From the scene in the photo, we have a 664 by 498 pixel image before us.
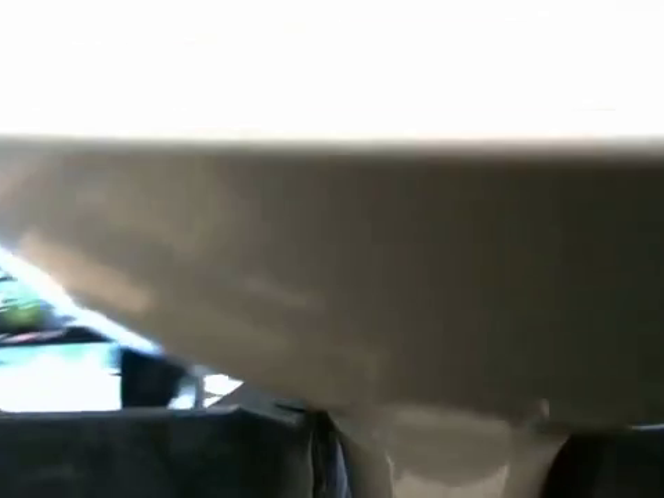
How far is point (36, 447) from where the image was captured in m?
0.04

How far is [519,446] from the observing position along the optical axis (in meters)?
0.06

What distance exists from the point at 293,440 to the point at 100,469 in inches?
0.84

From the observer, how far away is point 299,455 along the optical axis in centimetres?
5.4

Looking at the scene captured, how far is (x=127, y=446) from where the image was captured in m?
0.04

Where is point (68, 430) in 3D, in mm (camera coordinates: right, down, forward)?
(-21, 15, 38)

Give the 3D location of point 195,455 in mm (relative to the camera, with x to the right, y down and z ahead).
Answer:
(-11, 17, 37)

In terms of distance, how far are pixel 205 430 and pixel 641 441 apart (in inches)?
1.84

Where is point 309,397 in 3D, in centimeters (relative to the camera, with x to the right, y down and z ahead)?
(-0.3, 2.1, 6.4)

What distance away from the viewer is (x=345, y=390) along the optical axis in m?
0.06

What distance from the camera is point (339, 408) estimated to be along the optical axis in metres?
0.07

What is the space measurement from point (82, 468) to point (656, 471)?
53mm

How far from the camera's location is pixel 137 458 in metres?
0.04

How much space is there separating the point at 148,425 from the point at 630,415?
0.06 metres

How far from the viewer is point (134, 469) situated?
3.8 centimetres

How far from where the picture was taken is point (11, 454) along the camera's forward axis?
0.04 meters
